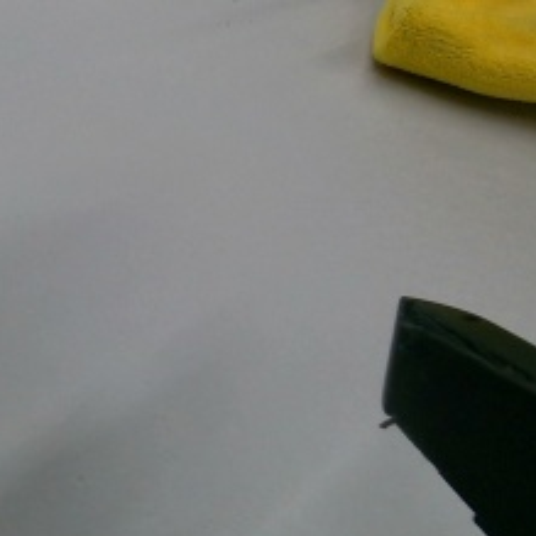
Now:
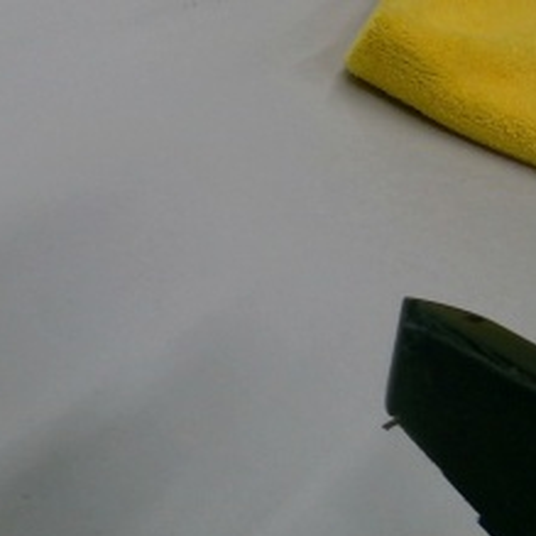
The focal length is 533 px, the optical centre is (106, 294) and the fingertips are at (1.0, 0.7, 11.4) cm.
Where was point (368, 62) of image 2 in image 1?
[403, 48]
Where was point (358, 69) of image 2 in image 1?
[393, 57]
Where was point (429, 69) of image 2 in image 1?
[464, 43]
